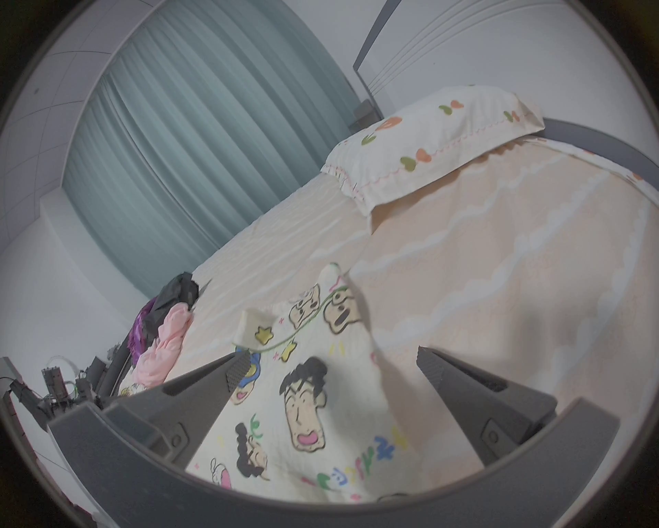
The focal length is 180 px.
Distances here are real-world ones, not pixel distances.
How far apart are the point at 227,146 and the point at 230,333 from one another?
4.632 feet

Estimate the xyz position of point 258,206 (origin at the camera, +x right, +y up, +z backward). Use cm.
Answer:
(-56.5, 46.3, -133.6)

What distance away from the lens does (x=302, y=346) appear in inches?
5.16

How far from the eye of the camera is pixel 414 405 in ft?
0.242

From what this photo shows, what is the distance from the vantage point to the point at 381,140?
220mm

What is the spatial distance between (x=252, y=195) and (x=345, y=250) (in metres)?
1.340

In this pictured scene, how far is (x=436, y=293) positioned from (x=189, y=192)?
1759mm

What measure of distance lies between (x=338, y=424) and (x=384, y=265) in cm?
13.2

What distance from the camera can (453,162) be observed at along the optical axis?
0.636 ft

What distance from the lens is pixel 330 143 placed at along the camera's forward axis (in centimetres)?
115.9

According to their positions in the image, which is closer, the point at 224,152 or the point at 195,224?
the point at 224,152

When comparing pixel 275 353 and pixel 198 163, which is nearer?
pixel 275 353

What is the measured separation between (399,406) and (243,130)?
5.069 feet

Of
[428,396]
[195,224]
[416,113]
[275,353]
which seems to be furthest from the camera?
[195,224]

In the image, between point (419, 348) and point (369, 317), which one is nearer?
point (419, 348)

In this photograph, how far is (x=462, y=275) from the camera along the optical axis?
0.113 m

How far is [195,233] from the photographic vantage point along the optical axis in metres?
1.386

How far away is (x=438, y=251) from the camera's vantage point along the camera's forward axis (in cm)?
14.1

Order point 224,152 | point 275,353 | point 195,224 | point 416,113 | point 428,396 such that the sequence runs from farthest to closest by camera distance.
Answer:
point 195,224
point 224,152
point 416,113
point 275,353
point 428,396

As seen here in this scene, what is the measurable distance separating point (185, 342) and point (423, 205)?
53.2 centimetres

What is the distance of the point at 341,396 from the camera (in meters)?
0.086

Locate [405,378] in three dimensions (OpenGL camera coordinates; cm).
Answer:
(4.5, -6.7, -8.8)

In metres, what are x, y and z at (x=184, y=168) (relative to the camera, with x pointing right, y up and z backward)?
(-1.169, 0.777, -1.077)
